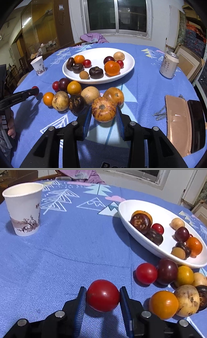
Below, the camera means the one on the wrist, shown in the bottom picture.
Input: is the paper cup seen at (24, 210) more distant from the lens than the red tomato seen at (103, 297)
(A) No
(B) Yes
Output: B
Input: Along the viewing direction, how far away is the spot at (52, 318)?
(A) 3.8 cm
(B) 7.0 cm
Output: B
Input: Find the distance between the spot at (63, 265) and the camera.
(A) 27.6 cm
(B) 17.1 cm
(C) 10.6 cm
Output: B
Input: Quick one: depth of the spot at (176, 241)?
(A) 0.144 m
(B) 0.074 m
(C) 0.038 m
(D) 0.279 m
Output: D
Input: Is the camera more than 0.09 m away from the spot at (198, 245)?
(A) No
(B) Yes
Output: B
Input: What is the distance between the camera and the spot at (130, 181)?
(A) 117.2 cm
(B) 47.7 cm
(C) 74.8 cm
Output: A
